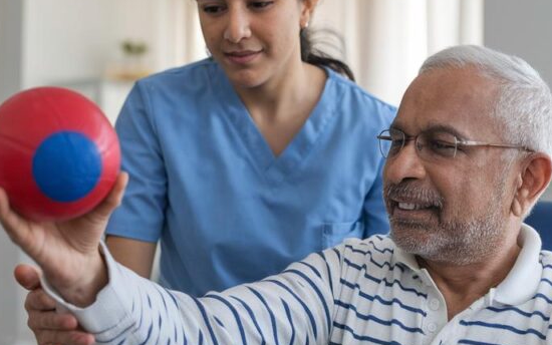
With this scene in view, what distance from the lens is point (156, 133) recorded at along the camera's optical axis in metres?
1.51

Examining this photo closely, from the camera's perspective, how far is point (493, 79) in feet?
4.03

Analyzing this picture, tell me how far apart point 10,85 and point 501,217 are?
12.9ft

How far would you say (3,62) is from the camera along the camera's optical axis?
4871 millimetres

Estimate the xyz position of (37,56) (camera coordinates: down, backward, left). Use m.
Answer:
(-0.57, -4.79, 1.17)

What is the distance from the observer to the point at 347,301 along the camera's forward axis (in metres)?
1.32

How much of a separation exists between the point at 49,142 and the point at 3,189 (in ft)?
0.20

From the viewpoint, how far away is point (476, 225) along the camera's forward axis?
1.24 m

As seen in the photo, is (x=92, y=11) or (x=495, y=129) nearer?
(x=495, y=129)

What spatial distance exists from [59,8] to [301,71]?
3602 mm

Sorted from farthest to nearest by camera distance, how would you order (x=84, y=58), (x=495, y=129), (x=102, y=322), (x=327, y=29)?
(x=84, y=58) → (x=327, y=29) → (x=495, y=129) → (x=102, y=322)

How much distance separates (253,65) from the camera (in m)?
1.44

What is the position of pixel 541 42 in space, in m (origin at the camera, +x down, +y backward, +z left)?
(-0.48, -3.55, -0.98)

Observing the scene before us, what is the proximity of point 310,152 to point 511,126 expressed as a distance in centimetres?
38

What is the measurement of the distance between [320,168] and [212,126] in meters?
0.18

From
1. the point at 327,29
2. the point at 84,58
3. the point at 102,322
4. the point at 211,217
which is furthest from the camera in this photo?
the point at 84,58

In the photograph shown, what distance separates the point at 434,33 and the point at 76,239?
3.49 m

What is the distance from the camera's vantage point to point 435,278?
131 centimetres

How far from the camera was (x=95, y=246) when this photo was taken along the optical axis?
1017mm

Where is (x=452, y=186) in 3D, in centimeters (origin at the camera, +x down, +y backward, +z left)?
(2, -123, -23)

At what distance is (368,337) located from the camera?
126 cm

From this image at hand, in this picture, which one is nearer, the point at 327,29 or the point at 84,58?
the point at 327,29
